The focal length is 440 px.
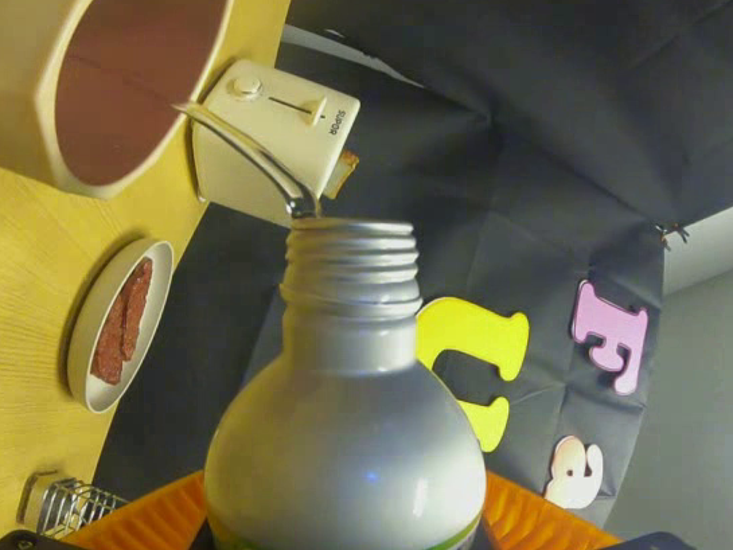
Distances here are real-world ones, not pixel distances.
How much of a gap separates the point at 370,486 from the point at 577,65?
109.6 cm

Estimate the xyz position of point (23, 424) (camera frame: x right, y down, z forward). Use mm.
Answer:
(-268, 132, 248)

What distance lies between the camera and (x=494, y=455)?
0.85 meters

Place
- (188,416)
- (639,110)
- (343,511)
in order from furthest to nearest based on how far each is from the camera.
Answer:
(639,110) > (188,416) > (343,511)

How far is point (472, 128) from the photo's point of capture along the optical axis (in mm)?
1055

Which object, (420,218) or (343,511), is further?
(420,218)

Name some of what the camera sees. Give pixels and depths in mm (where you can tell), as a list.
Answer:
- white appliance [273, 141]
- cup [84, 50]
- small dish [121, 324]: 375 mm
- bottle [344, 433]: 78 mm

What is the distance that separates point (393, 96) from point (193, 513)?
106.4 centimetres

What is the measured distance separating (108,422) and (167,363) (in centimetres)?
17.0

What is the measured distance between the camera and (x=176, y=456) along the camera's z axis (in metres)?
0.61

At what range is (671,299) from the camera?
7.493ft

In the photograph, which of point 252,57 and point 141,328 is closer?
point 141,328

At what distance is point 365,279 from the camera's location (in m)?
0.09

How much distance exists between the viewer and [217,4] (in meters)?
0.09

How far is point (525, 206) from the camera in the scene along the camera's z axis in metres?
1.05

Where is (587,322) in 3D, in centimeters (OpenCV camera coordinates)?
(58.1, 13.6, 105.1)

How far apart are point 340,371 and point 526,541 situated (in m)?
0.07

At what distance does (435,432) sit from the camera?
8.4cm
